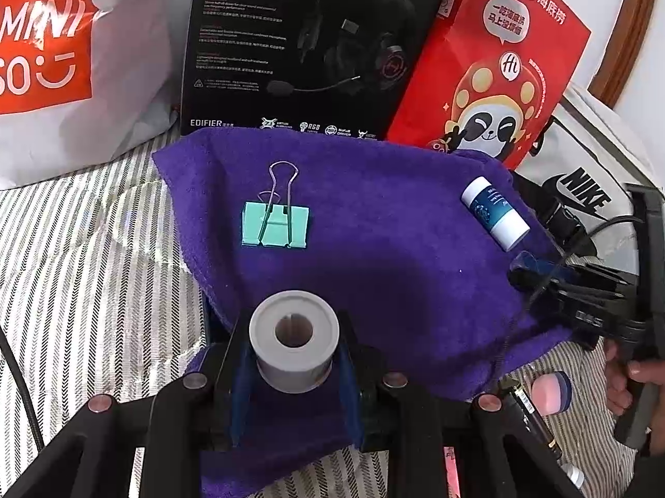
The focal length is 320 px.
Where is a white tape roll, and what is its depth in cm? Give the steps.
Location: (293, 329)
Edges: (250, 341), (337, 341)
Apparent size = 337 - 250 = 87 px
True size: about 2.7 cm
Depth = focal length * true size / apparent size = 320 * 2.7 / 87 = 9.9 cm
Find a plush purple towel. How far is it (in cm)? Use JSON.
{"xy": [397, 252], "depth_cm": 22.8}
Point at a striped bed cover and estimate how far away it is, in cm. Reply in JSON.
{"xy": [90, 285], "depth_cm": 16.0}
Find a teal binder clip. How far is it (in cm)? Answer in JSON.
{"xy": [273, 224], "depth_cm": 19.9}
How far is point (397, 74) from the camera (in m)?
0.260
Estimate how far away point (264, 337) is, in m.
0.096
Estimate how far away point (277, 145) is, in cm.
23.7
